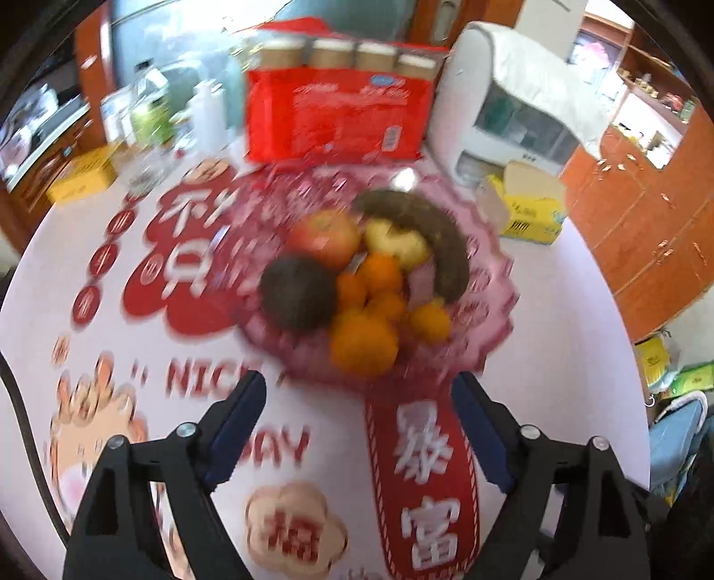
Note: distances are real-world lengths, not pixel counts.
est. distance pixel <553, 263> to pixel <342, 457>: 429 millimetres
nearer the camera, pixel <377, 300> or pixel <285, 232>: pixel <377, 300>
depth at pixel <322, 160>: 279 millimetres
